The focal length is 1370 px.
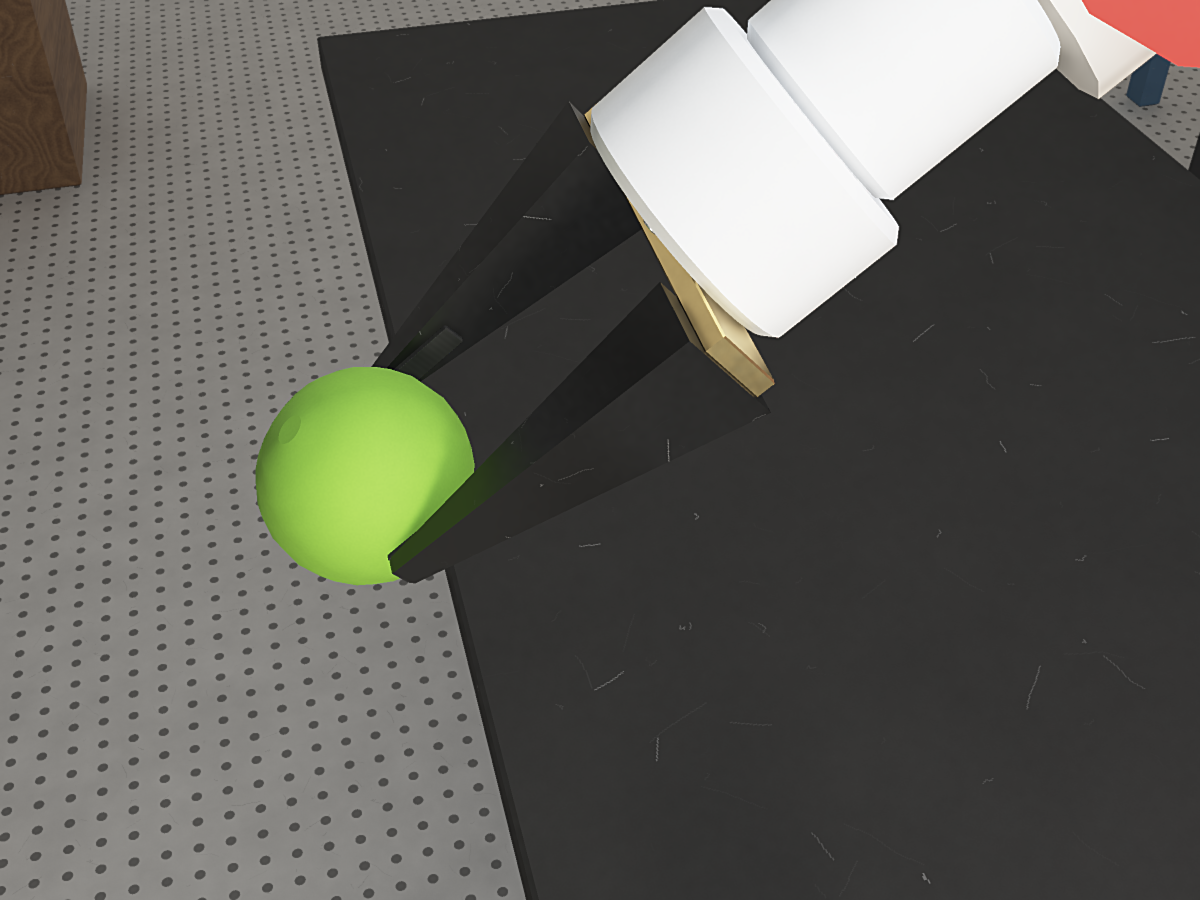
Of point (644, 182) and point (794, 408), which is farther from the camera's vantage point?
point (794, 408)

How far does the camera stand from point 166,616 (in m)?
1.42

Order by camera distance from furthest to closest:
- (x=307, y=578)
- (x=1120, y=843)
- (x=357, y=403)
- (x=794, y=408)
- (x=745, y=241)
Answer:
(x=307, y=578) > (x=794, y=408) > (x=1120, y=843) > (x=357, y=403) > (x=745, y=241)

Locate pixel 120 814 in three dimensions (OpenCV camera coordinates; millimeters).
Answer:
(-431, 328, 1233)

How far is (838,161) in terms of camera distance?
1.012 ft

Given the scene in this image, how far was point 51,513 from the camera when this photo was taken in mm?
1538

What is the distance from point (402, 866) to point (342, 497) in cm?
91.7

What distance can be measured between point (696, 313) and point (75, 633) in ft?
4.07

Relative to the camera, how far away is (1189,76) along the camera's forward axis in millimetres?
2382

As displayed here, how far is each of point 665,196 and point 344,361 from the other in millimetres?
1483

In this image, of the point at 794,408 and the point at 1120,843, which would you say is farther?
the point at 794,408

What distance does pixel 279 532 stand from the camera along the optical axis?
36.3 centimetres

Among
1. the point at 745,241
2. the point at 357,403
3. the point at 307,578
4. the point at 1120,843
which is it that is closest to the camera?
the point at 745,241

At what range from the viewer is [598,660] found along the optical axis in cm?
58.1

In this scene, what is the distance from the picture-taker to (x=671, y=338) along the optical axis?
1.012 ft

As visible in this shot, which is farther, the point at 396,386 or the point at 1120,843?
the point at 1120,843

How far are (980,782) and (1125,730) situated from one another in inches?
2.69

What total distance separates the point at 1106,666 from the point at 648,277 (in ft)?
1.16

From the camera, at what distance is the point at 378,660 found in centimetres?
137.1

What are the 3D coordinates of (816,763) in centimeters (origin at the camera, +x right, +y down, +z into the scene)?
(8.5, 12.3, 53.9)

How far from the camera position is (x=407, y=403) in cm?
36.1

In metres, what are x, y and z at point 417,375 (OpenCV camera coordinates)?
(-0.053, -0.022, 0.400)

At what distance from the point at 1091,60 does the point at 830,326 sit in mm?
467
